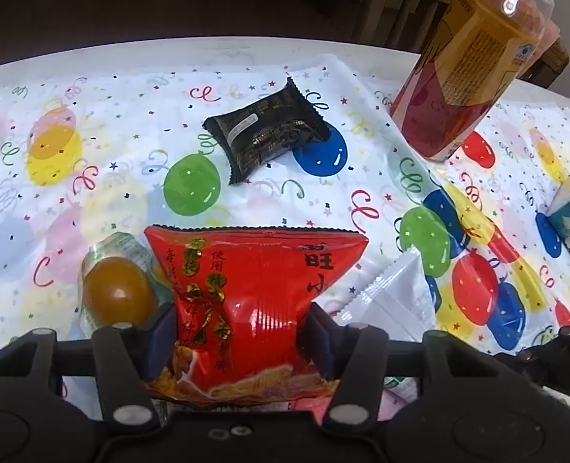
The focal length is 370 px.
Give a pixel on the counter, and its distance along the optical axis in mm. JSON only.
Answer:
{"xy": [78, 86], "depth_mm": 249}

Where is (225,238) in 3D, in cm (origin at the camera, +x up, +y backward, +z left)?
(-0.3, -15.3, 2.5)

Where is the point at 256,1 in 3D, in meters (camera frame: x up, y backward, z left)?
(1.073, -1.472, 0.107)

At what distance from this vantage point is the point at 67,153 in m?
0.223

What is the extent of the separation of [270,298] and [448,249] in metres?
0.169

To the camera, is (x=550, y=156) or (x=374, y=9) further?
(x=374, y=9)

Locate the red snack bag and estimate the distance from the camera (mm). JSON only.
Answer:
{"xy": [250, 298], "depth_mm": 133}

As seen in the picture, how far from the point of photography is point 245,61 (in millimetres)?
290

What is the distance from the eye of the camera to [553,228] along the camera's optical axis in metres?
0.285

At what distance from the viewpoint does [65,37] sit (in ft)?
3.946

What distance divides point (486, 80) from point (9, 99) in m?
0.367

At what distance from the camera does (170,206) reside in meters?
0.222

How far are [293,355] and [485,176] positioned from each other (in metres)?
0.254

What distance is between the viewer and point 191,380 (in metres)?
0.129

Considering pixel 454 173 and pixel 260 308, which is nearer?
pixel 260 308

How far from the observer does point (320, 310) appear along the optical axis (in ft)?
0.439

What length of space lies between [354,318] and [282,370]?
6.8cm

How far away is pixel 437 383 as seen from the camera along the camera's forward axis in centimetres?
7.0

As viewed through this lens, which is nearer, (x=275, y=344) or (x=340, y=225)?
(x=275, y=344)
